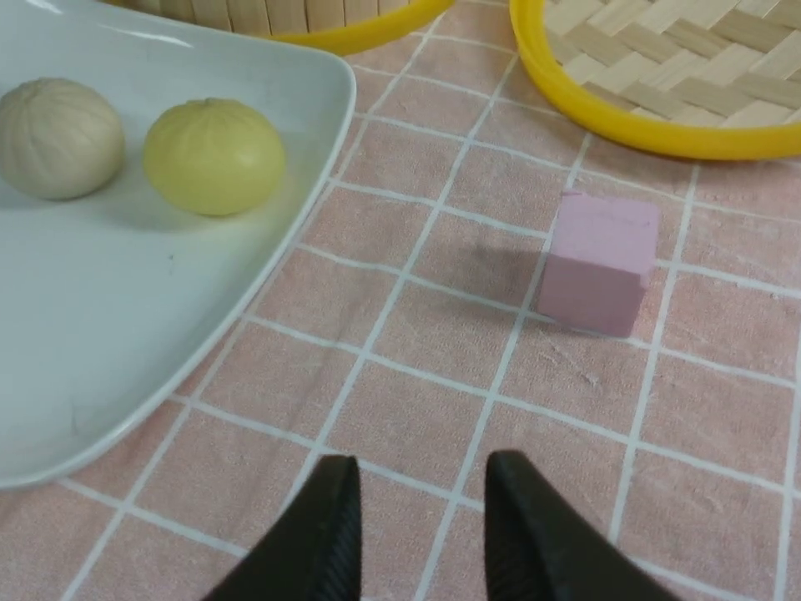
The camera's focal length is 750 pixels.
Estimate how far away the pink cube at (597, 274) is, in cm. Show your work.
Real size ≈ 4.8 cm
Edge pixels: (586, 330), (614, 198)
Size in pixels = √((614 - 586)² + (330 - 198)²) = 135 px
Distance = focal length × real size / size in pixels = 750 × 4.8 / 135 = 26.7 cm
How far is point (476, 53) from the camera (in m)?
0.39
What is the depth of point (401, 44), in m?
0.40
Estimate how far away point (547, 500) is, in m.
0.10
